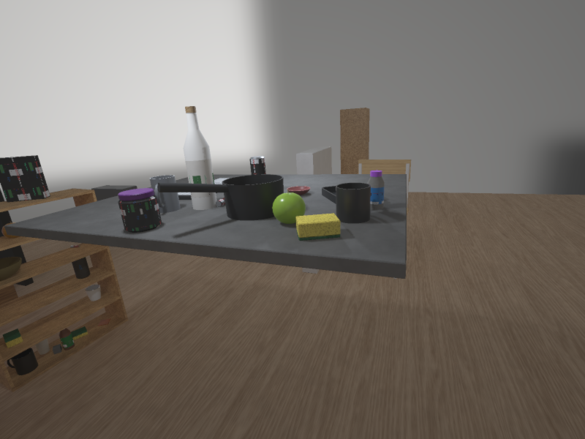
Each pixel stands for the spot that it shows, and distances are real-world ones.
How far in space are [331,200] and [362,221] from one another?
22.7 cm

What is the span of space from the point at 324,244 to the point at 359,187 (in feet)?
0.77

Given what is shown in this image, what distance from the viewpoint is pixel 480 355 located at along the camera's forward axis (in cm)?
149.7

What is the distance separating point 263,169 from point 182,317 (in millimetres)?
1374

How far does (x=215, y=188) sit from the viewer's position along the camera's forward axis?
75.3 cm

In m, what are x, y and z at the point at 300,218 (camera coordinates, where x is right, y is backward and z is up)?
(0.018, -0.647, 0.002)

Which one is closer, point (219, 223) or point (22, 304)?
point (219, 223)

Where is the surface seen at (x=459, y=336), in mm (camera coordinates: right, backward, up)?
(921, -1640, -643)

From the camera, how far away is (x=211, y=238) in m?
0.67

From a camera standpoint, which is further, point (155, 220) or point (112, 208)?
point (112, 208)

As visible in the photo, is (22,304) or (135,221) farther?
(22,304)

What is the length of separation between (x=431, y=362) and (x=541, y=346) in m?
0.60

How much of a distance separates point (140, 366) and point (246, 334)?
0.57 metres

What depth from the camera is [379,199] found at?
0.80 meters

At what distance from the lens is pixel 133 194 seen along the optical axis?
714 millimetres

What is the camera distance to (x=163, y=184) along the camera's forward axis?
0.67 metres

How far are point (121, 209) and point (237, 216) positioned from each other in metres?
0.28

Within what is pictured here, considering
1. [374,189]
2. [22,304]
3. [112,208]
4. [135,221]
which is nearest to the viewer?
[135,221]

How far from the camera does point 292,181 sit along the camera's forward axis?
4.232 ft

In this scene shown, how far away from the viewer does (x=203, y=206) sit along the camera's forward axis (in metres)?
0.92

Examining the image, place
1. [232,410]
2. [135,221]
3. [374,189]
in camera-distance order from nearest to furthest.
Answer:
[135,221] < [374,189] < [232,410]

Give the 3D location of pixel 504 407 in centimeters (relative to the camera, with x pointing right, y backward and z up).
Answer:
(87.2, -122.6, -77.5)

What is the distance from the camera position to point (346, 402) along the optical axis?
1295mm
